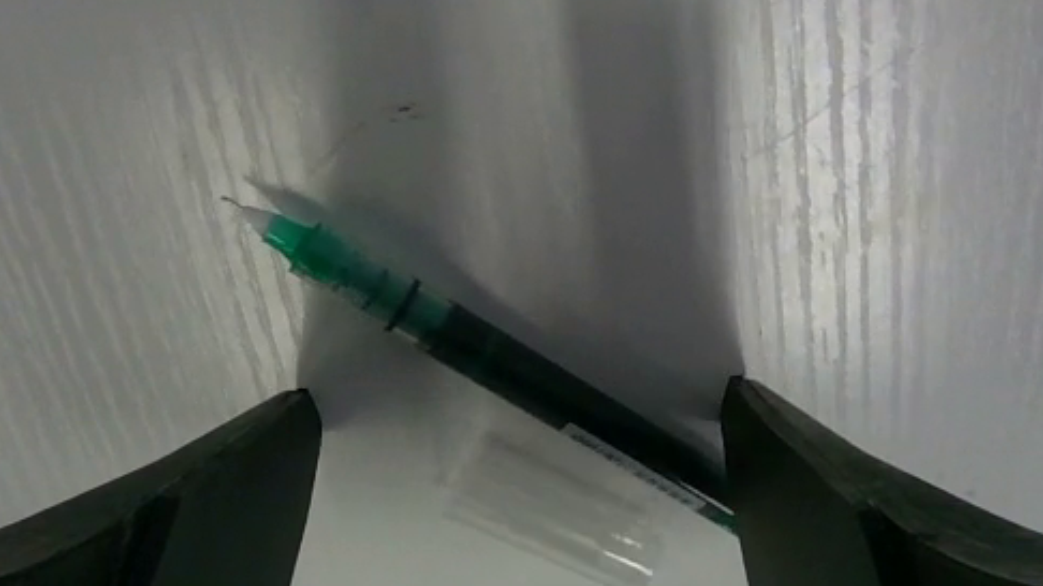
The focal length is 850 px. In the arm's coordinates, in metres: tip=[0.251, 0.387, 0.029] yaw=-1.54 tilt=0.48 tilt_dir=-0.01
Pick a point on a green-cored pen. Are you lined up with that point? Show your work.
Green-cored pen: at (453, 335)
Spot straight below the gripper: (517, 397)
Offset right in the picture ≈ -0.011 m
Offset up in the picture ≈ 0.012 m
Picture right, in the arm's axes = (cos(yaw), sin(yaw)) = (cos(-1.54), sin(-1.54)) = (0.031, -1.000)
Picture up, in the arm's axes = (-sin(yaw), cos(yaw)) = (1.000, 0.031)
Move = offset right × picture right + offset up × picture up = -0.011 × (0.031, -1.000) + 0.012 × (1.000, 0.031) = (0.012, 0.011) m
Goal = tip + move = (0.251, 0.387) + (0.012, 0.011) = (0.263, 0.398) m
Distance to move = √(0.012² + 0.011²) = 0.016 m
Lined up (within 0.02 m)? 0.016 < 0.02, so yes
